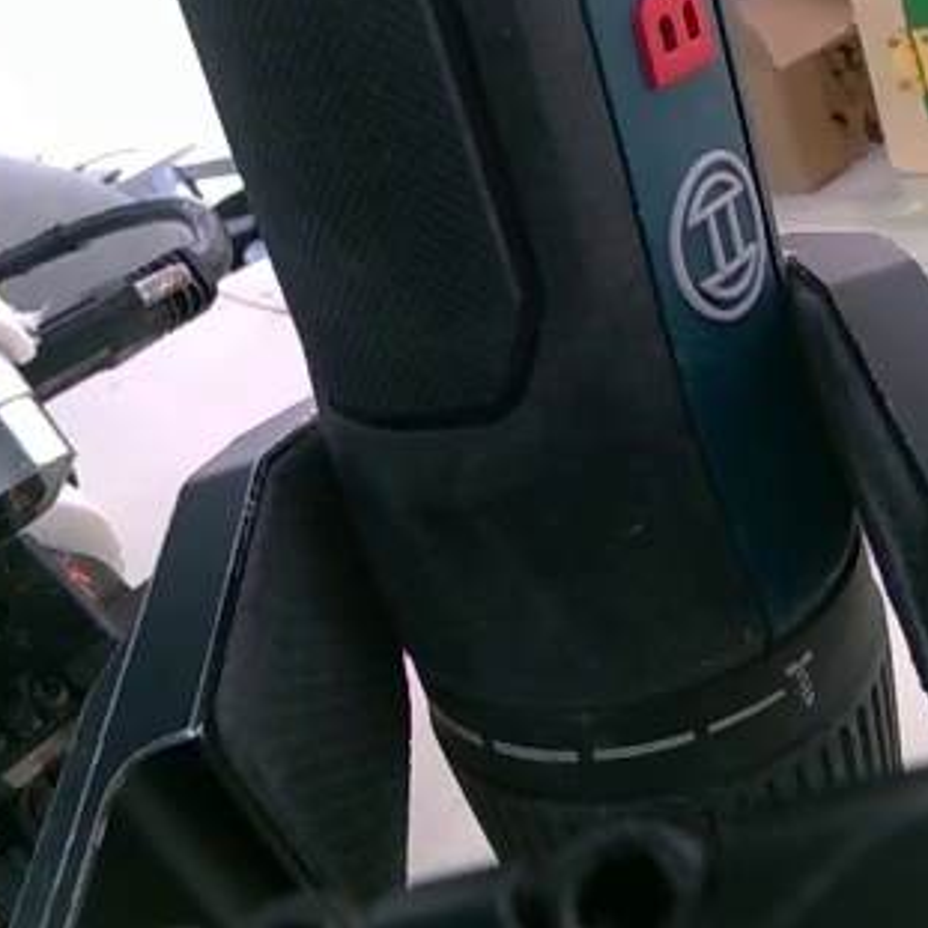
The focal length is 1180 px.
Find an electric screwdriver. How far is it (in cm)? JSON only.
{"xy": [475, 99], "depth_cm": 6.4}
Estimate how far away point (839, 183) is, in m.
0.499
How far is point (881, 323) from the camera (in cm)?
7.2
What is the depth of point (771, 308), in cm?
7.5
